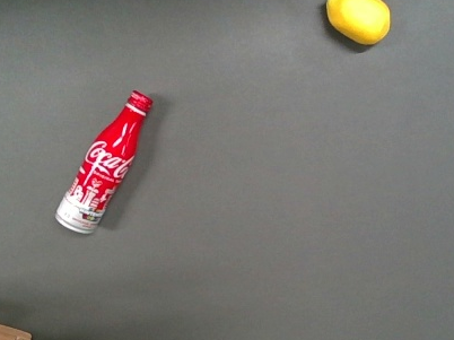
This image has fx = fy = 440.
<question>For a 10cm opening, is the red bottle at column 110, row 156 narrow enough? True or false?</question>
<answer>true</answer>
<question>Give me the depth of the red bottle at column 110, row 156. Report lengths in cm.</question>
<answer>about 53.4cm</answer>
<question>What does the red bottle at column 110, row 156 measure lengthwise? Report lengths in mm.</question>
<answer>about 191mm</answer>
